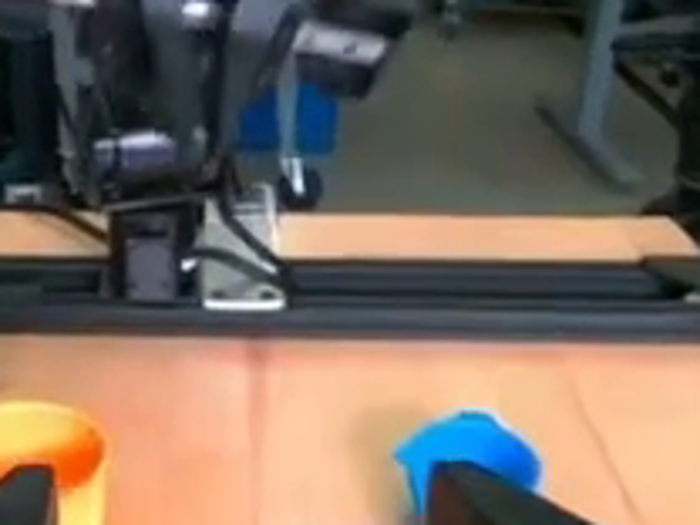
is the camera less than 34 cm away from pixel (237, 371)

no

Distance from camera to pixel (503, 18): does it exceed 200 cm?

yes

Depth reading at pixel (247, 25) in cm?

44 cm

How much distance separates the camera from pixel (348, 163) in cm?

309 cm

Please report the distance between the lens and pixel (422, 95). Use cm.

367 cm

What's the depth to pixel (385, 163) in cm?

310 cm

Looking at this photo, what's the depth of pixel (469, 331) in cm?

70 cm

